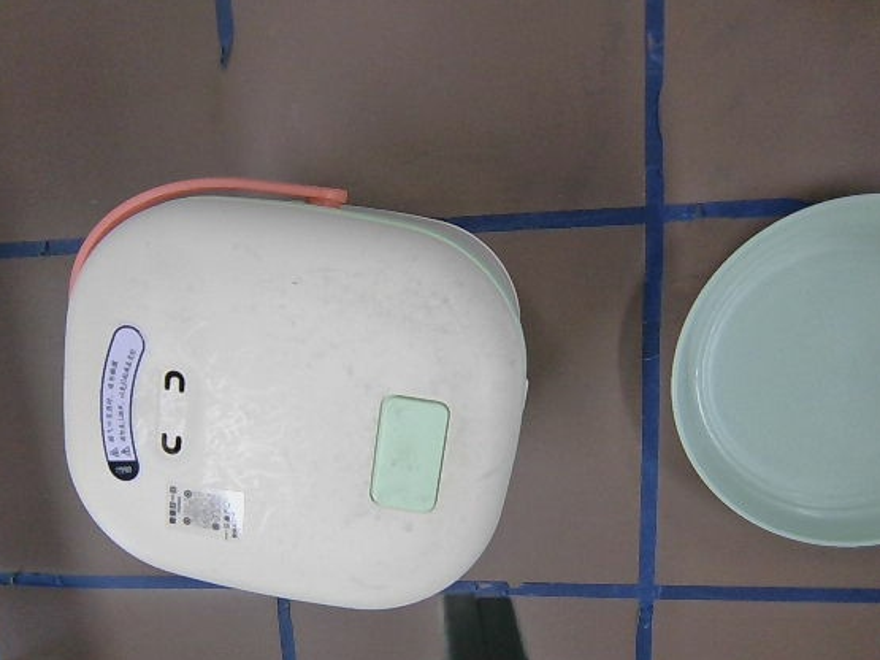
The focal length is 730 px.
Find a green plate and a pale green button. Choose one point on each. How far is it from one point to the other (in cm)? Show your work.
Green plate: at (801, 362), depth ~ 42.2 cm
Pale green button: at (413, 422), depth ~ 27.5 cm
Gap across the image ~ 22.2 cm
Depth gap = 42.2 - 27.5 = 14.7 cm
Straight-line distance = sqrt(gap across the image**2 + depth gap**2) = sqrt(22.2**2 + 14.7**2) = 26.6 cm
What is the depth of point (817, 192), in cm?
40.8
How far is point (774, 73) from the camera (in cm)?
39.6
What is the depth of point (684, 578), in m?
0.470
